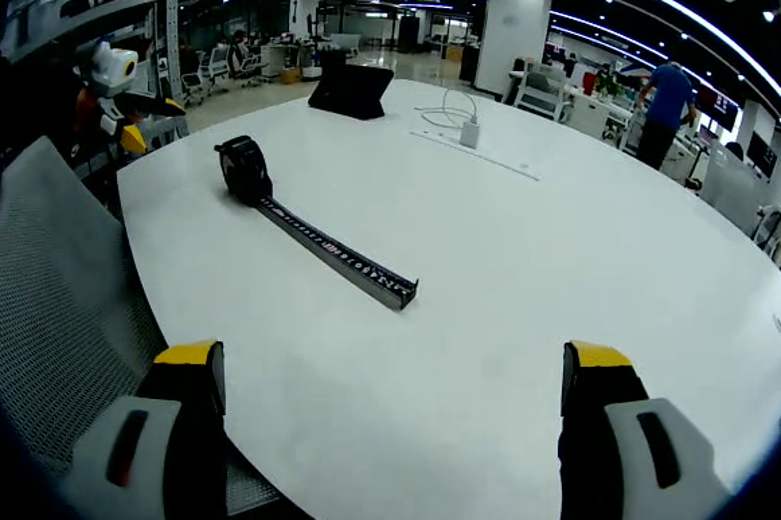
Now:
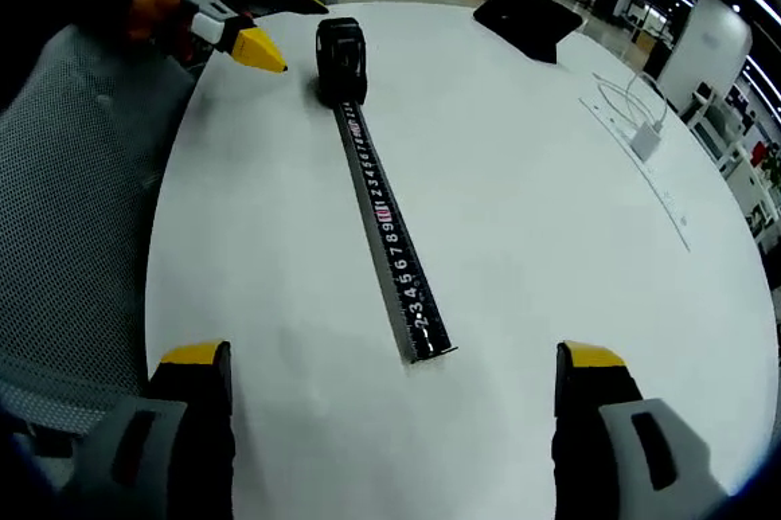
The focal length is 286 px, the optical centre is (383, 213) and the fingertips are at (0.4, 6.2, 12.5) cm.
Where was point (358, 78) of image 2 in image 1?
[263, 179]
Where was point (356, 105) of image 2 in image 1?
[270, 198]
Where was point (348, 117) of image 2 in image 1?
[270, 207]
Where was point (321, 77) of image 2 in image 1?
[232, 188]
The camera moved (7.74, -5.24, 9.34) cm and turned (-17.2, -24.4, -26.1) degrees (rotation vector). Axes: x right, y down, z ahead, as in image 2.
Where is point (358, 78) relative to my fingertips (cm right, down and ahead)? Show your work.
Same point in image 1: (263, 179)
Lens distortion: too large to triangulate
Depth by eye ≈ 26.0 cm
Right of the camera ≈ -2.5 cm
Down from the camera ≈ -13.4 cm
Offset = (right, down, depth) - fingertips = (-2.5, -13.4, 26.0) - (0.4, 6.2, 12.5) = (-2.9, -19.6, 13.5) cm
Between the fingers? no
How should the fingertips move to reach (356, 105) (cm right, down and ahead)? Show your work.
Same point in image 1: (270, 198)
Lens distortion: too large to triangulate
Depth by eye ≈ 27.2 cm
Right of the camera ≈ -2.7 cm
Down from the camera ≈ -10.9 cm
Offset = (right, down, depth) - fingertips = (-2.7, -10.9, 27.2) - (0.4, 6.2, 12.5) = (-3.1, -17.1, 14.7) cm
Between the fingers? no
